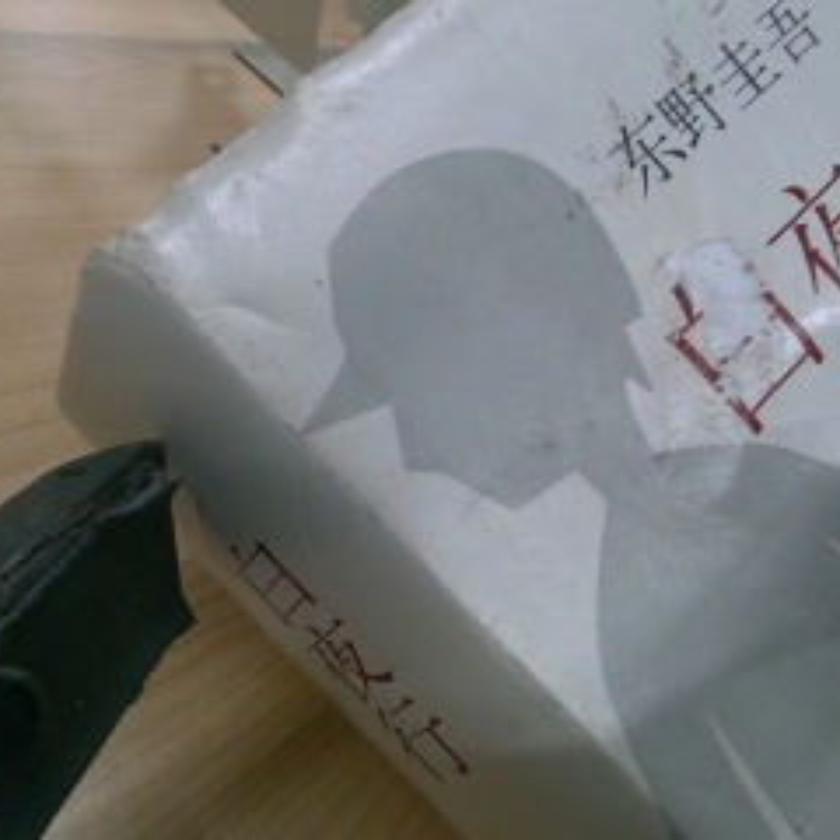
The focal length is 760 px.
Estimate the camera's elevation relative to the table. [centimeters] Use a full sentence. The lens's height over the table is 14.2 cm.
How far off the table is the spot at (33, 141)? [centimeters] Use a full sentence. The spot at (33, 141) is 0.0 cm above the table.
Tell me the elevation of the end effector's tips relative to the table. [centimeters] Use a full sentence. The tool tip's height over the table is 6.7 cm.
